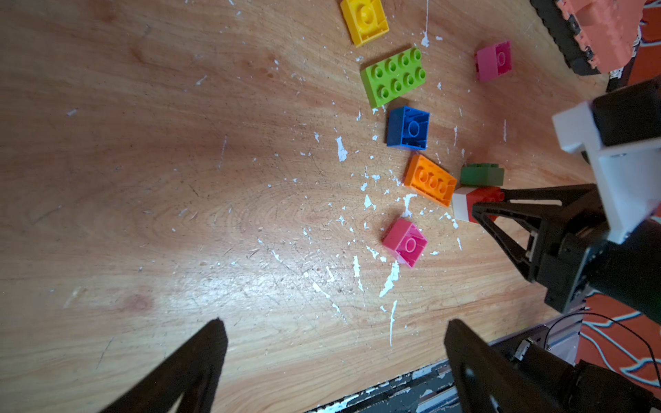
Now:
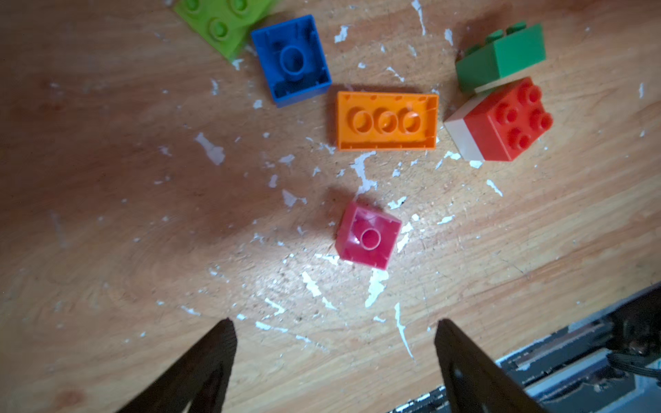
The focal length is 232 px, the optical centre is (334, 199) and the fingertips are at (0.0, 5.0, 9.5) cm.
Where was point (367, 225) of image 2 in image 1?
[409, 236]
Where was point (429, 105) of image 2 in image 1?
[451, 182]
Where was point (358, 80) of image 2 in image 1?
[423, 152]
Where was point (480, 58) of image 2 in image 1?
[478, 171]
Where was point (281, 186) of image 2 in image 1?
[366, 192]
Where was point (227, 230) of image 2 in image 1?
[326, 206]
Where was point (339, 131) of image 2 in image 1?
[412, 176]
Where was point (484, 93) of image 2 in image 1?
[473, 186]
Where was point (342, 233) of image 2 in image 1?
[394, 236]
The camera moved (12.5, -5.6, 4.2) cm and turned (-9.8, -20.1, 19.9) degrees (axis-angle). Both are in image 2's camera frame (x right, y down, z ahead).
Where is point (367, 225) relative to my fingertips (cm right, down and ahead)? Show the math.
Same point in image 1: (409, 236)
Lens distortion: small
Without the rotation = (409, 236) rotated by (9.8, 20.1, -19.9) degrees = (516, 150)
Shift in x = 516 - 367 = 149 px
Pixels from centre = 516 - 334 = 182 px
Depth = (focal length * move right - pixels from centre * move ahead) / shift = (232 * 12.5 - 182 * 4.2) / 149 = (2900 - 764.4) / 149 = 2135.6 / 149 = 14.3 cm
Right of the camera = (x - centre x) * depth / focal length = (367 - 334) * 14.3 / 232 = 2.0 cm
Down from the camera = (y - centre y) * depth / focal length = (225 - 199) * 14.3 / 232 = 1.6 cm
From the fingertips = (right, down, depth) - fingertips = (2.0, 1.6, 14.3) - (0.0, 5.0, 9.5) = (2.0, -3.4, 4.8) cm
Would the fingertips close on that exact spot? no
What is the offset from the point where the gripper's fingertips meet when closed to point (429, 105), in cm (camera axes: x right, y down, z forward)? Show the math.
Same point in image 1: (451, 182)
Lens distortion: small
Without the rotation = (451, 182) rotated by (9.8, 20.1, -19.9) degrees = (563, 59)
Shift in x = 563 - 429 = 134 px
Pixels from centre = 563 - 334 = 229 px
Depth = (focal length * move right - pixels from centre * move ahead) / shift = (232 * 12.5 - 229 * 4.2) / 134 = (2900 - 961.8) / 134 = 1938.2 / 134 = 14.5 cm
Right of the camera: about 5.9 cm
Down from the camera: about -5.5 cm
From the fingertips = (right, down, depth) - fingertips = (5.9, -5.5, 14.5) - (0.0, 5.0, 9.5) = (5.9, -10.5, 5.0) cm
Would the fingertips close on that exact spot? no
